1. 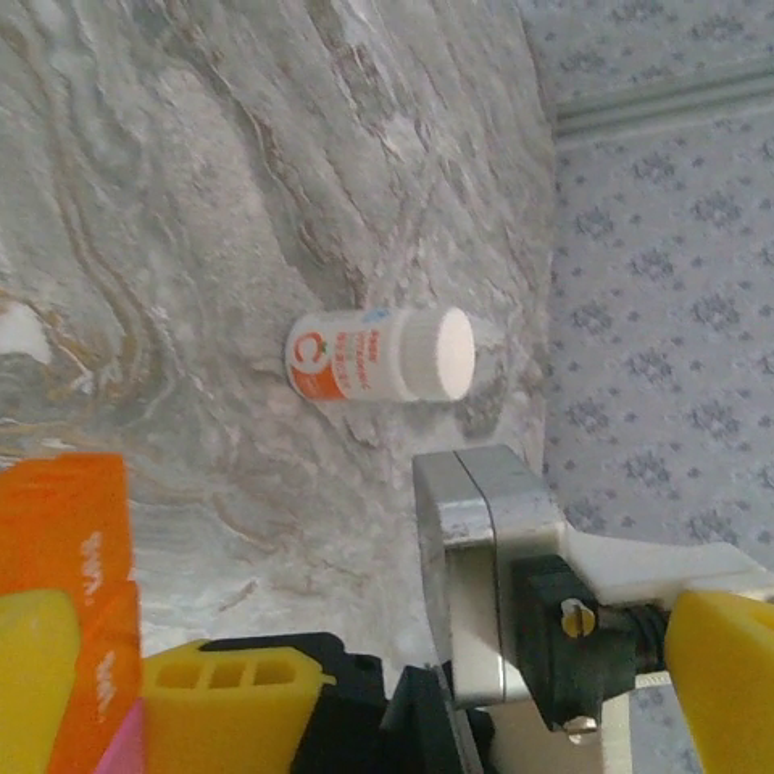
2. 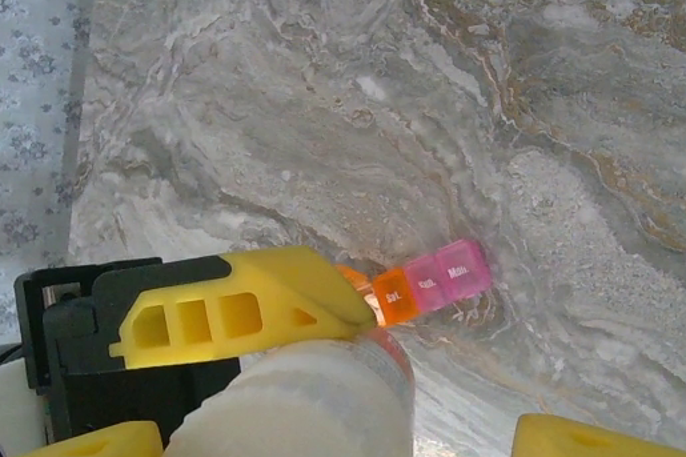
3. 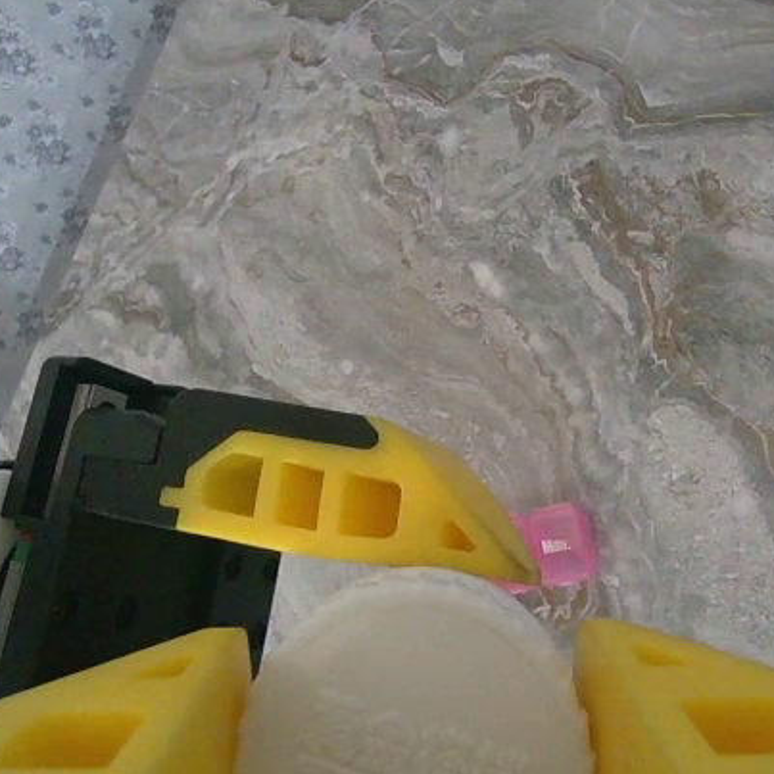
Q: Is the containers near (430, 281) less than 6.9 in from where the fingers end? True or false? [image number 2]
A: False
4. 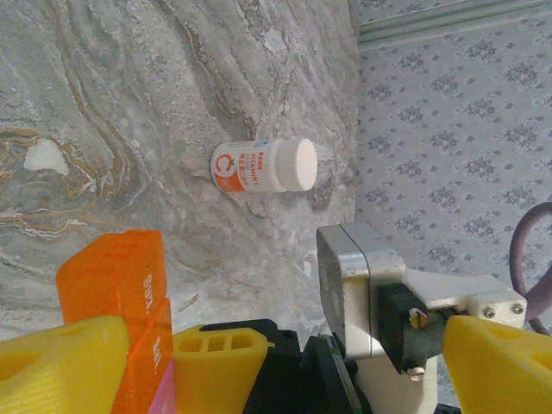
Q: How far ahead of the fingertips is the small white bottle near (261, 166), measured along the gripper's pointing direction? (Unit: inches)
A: ~7.2 in
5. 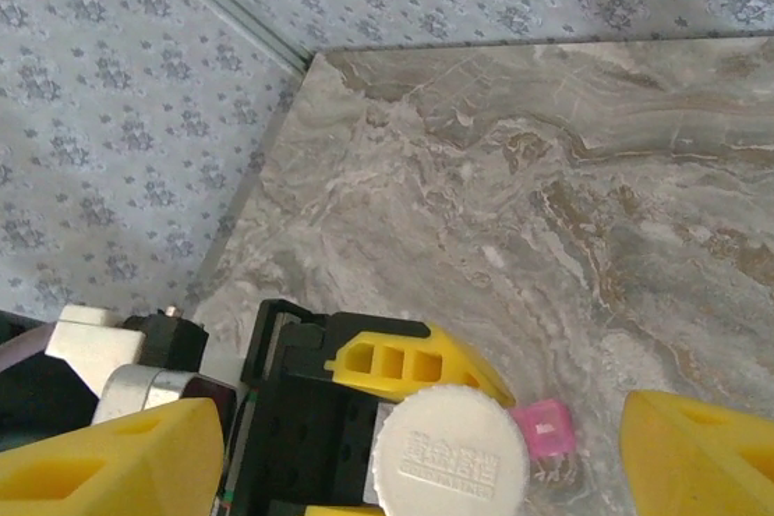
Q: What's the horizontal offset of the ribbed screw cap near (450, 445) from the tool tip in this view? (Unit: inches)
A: Right 0.3 in
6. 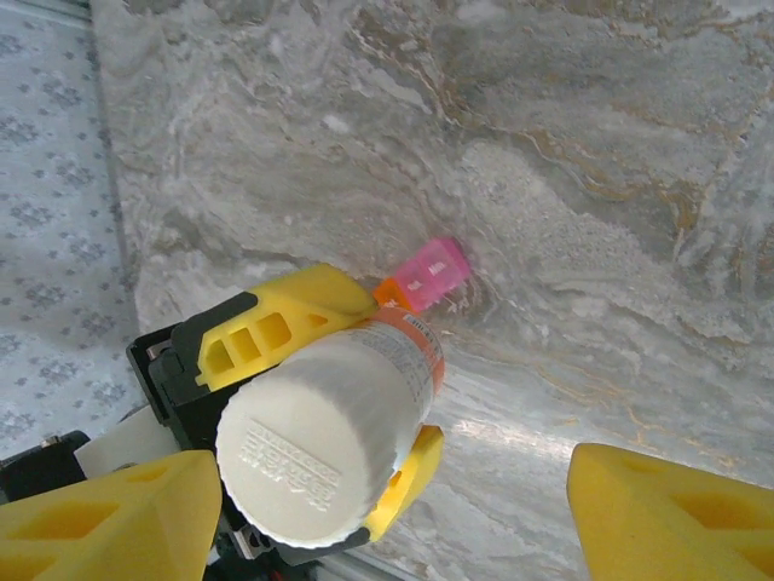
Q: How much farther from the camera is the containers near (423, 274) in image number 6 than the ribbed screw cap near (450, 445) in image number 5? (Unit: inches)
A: 9.4 in
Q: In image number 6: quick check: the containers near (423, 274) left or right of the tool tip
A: Right
